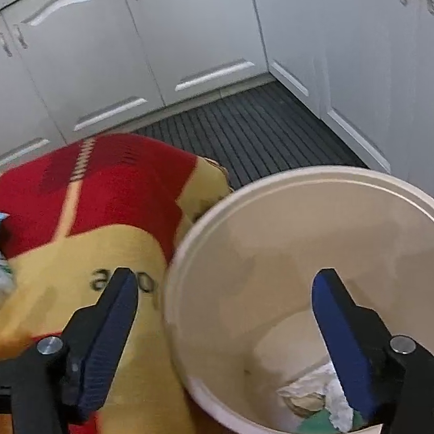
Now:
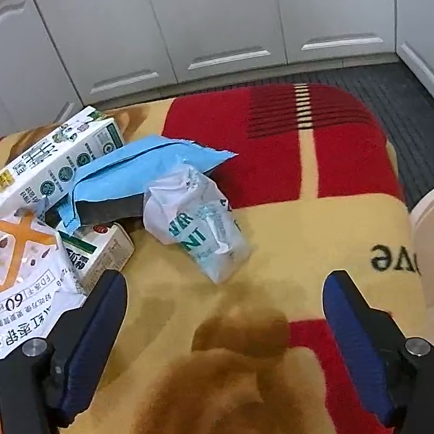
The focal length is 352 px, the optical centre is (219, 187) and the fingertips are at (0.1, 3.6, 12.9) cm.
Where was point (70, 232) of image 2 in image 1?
out of view
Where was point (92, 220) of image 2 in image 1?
out of view
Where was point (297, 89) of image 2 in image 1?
[85, 145]
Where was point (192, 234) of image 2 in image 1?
out of view
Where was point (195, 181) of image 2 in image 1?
out of view
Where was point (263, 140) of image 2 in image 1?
[47, 196]
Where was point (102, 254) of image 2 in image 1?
out of view
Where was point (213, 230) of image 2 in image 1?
out of view
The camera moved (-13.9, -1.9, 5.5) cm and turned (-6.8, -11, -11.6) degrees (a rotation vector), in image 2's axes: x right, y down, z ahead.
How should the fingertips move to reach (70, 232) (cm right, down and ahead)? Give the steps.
In image 1: out of view, so can't triangulate
Depth by eye ≈ 20.6 cm
Right of the camera ≈ -9.4 cm
Down from the camera ≈ 2.8 cm
Offset = (right, down, depth) − fingertips = (-9.4, 2.8, 20.6) − (0.1, 3.6, 12.9) = (-9.5, -0.8, 7.7) cm
Between the fingers? no
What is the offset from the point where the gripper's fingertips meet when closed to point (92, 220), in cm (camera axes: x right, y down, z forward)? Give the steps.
In image 1: out of view, so can't triangulate
Depth by eye ≈ 20.3 cm
Right of the camera ≈ -7.7 cm
Down from the camera ≈ 2.0 cm
Offset = (right, down, depth) − fingertips = (-7.7, 2.0, 20.3) − (0.1, 3.6, 12.9) = (-7.8, -1.6, 7.4) cm
Between the fingers? no
